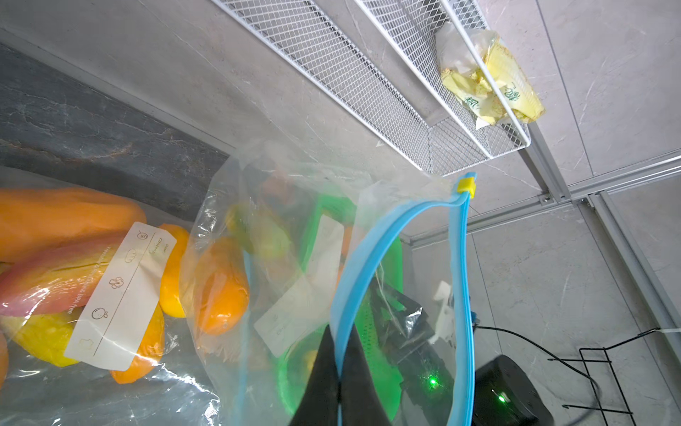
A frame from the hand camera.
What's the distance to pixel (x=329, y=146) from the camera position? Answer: 49.5 centimetres.
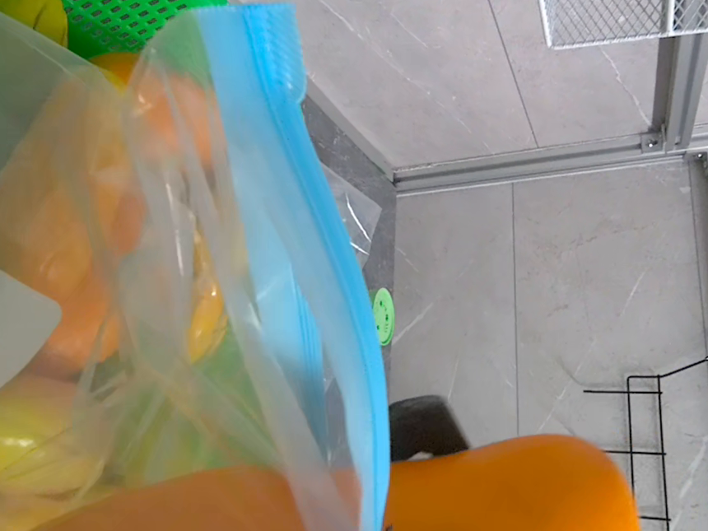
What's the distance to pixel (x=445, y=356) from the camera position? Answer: 89.3 centimetres.
